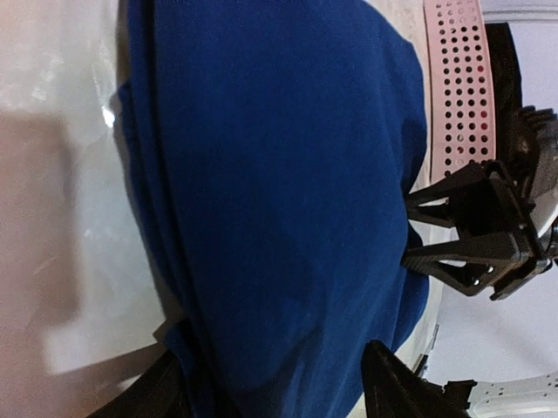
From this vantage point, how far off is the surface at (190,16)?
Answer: 72mm
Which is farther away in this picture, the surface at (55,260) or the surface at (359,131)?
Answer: The surface at (359,131)
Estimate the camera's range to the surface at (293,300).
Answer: 112mm
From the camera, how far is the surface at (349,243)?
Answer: 139mm
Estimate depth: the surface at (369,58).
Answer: 147mm
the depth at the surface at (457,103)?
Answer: 306mm
